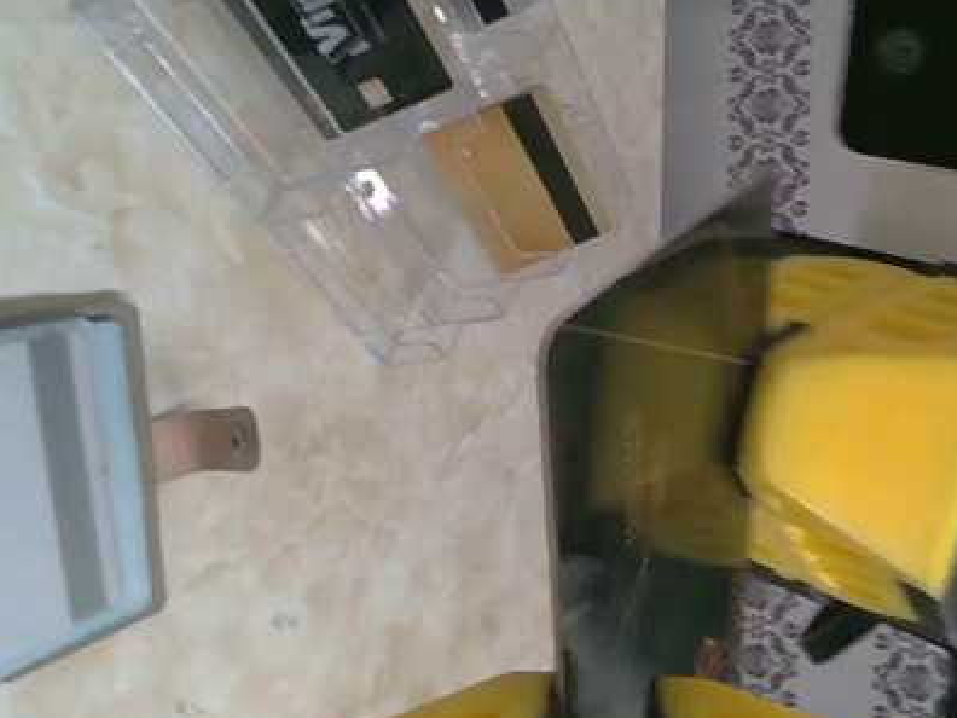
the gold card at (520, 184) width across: 0.05 meters
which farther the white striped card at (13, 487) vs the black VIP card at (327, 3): the black VIP card
